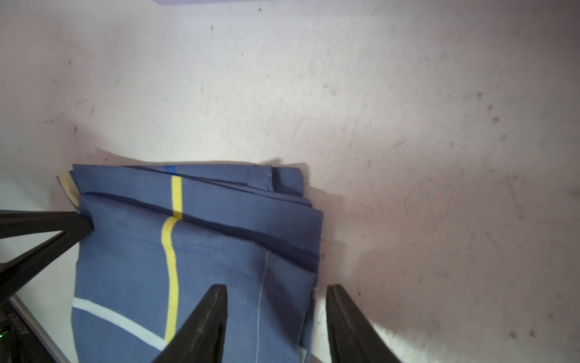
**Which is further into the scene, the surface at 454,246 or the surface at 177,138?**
the surface at 177,138

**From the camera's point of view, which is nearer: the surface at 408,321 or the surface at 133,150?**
the surface at 408,321

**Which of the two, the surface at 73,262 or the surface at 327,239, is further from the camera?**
the surface at 73,262

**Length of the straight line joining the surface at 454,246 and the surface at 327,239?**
about 5.8 cm

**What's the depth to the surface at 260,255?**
about 12.2 cm

